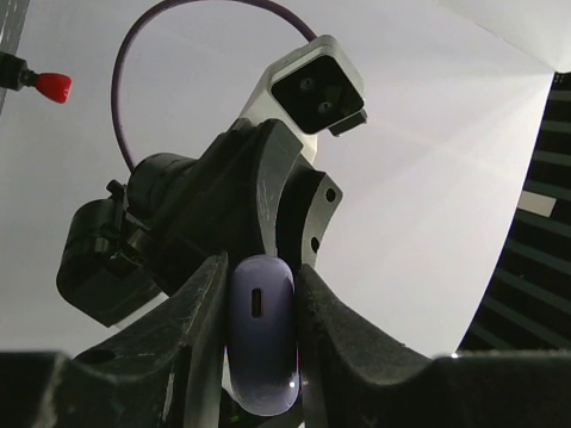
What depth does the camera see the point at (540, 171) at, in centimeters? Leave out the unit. 225.9
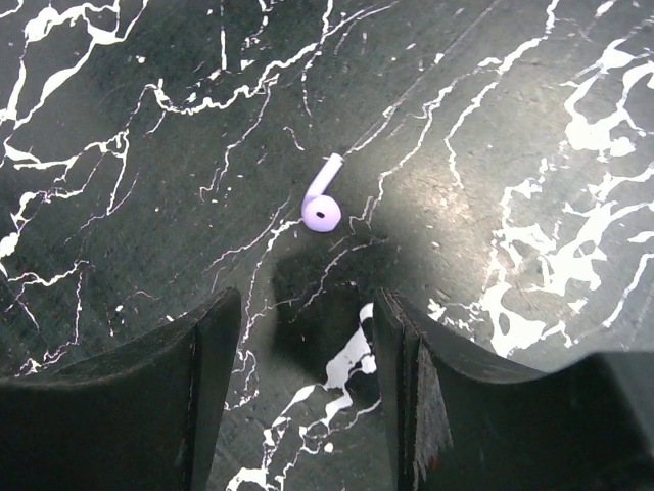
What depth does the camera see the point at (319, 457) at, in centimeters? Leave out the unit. 18.2
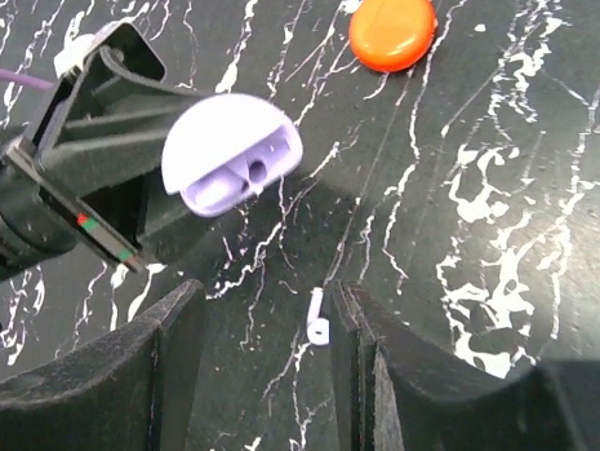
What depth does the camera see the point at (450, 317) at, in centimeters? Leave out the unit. 27.3
